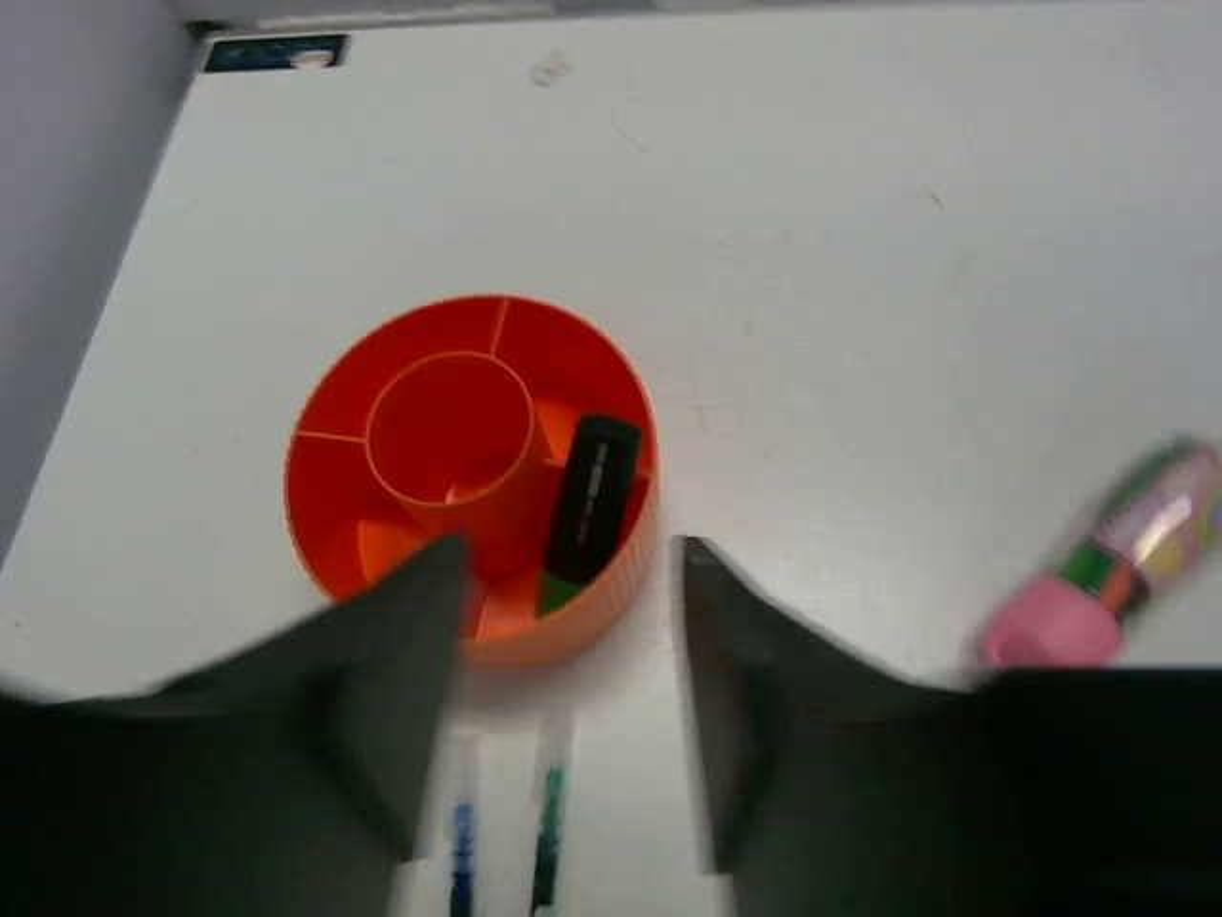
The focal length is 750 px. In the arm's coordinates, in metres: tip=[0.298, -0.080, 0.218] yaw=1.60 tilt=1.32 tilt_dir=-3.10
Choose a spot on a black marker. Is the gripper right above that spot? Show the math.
Black marker: pixel (600, 469)
Spot straight below the gripper: (617, 696)
Error right in the picture ≈ 0.000 m
Error up in the picture ≈ 0.062 m
Picture right, in the arm's axes = (cos(yaw), sin(yaw)) = (cos(1.60), sin(1.60)) = (-0.029, 1.000)
Picture up, in the arm's axes = (-sin(yaw), cos(yaw)) = (-1.000, -0.029)
Move = error right · picture right + error up · picture up = 0.000 · (-0.029, 1.000) + 0.062 · (-1.000, -0.029) = (-0.062, -0.002) m
Target = tip + move = (0.298, -0.080) + (-0.062, -0.002) = (0.236, -0.082) m
Distance to move = √((-0.062)² + (-0.002)²) = 0.062 m
Lined up (within 0.02 m)? 0.062 ≥ 0.02, so no
